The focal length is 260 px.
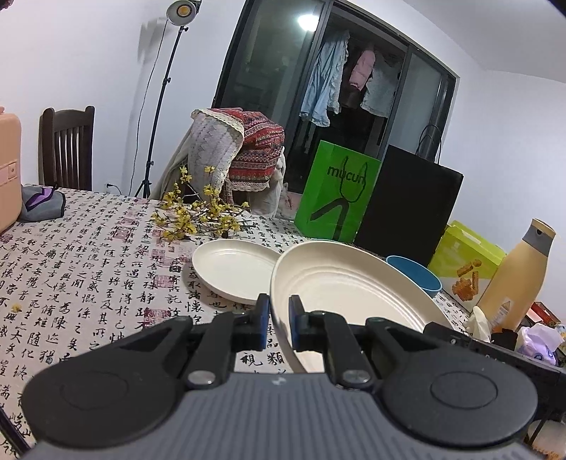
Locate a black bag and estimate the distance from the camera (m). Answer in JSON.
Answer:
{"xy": [406, 208], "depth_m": 0.746}

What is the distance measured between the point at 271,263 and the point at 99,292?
0.35 metres

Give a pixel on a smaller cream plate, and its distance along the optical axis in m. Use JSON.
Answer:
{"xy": [233, 269], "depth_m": 0.513}

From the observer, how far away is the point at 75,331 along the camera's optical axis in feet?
0.82

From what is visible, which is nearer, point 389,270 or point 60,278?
point 389,270

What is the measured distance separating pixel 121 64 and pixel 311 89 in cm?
204.3

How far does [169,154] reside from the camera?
1742 millimetres

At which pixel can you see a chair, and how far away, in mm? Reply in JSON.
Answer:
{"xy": [67, 148], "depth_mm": 767}

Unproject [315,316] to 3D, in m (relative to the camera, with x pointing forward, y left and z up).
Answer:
(0.106, -0.015, -0.034)

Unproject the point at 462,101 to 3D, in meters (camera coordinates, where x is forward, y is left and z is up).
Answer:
(2.256, -2.150, 1.574)

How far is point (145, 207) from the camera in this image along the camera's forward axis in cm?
65.5

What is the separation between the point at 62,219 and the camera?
0.46 meters

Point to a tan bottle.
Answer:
(513, 276)

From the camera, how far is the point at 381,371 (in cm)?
7.1

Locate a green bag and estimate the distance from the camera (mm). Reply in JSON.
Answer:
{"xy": [336, 198], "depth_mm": 752}

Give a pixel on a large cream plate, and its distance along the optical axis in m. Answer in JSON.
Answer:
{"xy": [353, 293], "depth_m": 0.235}

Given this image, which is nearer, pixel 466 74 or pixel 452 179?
pixel 452 179

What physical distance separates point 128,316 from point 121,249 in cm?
18.9

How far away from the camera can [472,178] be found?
231.4cm

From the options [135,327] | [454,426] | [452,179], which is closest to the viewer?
[454,426]

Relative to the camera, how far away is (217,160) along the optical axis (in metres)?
1.07

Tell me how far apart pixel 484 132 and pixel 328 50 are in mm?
2001

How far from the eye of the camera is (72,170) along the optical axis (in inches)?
33.25
